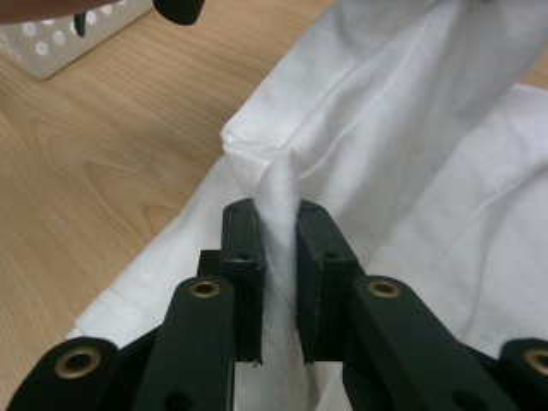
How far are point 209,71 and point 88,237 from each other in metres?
0.140

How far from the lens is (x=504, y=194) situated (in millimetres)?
181

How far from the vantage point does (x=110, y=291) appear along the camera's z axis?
0.162 m

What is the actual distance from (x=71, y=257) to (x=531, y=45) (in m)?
0.233

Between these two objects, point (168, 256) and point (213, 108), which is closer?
point (168, 256)

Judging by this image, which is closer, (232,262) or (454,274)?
(232,262)

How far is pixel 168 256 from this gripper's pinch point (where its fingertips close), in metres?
0.078

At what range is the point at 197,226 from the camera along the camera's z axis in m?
0.181

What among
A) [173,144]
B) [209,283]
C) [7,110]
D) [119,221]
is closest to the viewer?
[209,283]

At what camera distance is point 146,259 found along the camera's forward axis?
17.1 centimetres

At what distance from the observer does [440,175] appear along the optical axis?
0.607 ft

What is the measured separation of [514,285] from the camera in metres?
0.158

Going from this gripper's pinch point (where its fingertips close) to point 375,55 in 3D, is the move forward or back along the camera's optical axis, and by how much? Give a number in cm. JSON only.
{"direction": "forward", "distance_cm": 2.3}

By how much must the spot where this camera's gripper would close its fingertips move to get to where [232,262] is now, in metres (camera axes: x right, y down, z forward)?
(-0.007, 0.004, -0.035)

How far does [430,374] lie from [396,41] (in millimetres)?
123

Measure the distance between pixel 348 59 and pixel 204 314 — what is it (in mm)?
115

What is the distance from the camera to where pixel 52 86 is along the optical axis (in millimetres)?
265

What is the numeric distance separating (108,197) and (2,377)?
9.8 cm

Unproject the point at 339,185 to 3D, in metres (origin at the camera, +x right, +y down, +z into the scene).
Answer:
(0.021, -0.006, 0.124)

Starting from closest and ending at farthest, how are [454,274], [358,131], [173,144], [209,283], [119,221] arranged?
[209,283]
[358,131]
[454,274]
[119,221]
[173,144]

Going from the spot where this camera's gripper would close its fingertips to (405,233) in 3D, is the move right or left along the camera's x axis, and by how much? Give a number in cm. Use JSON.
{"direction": "right", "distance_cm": 6.0}

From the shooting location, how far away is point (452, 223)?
0.573 feet

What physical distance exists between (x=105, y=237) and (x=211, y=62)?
147 millimetres

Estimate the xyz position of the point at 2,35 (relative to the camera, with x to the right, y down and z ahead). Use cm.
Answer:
(-18.6, -11.7, 23.7)

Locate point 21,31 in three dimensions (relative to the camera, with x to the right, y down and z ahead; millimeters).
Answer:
(-173, -120, 238)

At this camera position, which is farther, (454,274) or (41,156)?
(41,156)

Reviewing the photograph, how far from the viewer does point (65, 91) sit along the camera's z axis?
10.21 inches
